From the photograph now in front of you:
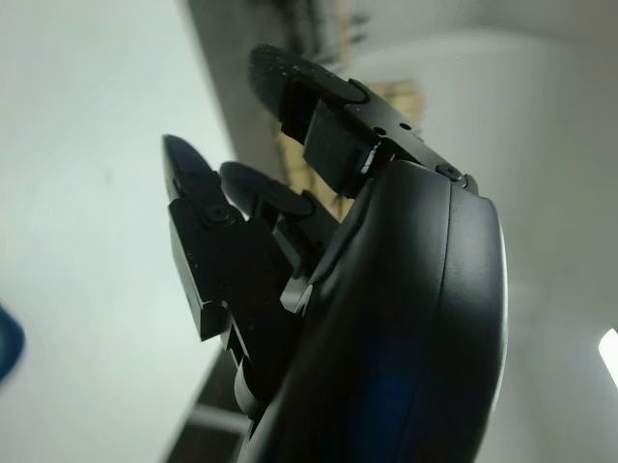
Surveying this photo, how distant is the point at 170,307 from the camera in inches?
16.12

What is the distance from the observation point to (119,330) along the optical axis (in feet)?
1.07

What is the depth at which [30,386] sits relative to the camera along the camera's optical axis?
237 millimetres

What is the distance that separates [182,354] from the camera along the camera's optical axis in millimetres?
426

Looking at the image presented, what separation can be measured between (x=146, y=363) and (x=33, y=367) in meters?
0.14

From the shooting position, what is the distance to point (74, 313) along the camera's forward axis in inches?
10.96

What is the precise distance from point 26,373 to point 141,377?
0.14 meters

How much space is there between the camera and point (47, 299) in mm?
255

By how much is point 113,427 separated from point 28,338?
0.15 metres

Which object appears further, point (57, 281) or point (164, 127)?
point (164, 127)

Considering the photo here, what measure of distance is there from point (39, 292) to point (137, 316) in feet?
0.39

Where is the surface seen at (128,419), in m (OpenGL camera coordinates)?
(-0.199, -0.222, -0.333)

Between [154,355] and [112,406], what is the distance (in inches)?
2.79

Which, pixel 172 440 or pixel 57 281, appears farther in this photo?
pixel 172 440

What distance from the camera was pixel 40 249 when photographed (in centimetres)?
25.2

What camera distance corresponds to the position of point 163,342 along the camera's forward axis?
15.46 inches

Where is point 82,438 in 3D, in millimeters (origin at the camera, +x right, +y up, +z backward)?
(-216, -208, -279)

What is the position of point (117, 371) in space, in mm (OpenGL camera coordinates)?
(-204, -160, -321)

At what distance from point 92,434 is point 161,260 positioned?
199 millimetres

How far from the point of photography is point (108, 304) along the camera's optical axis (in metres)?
0.32
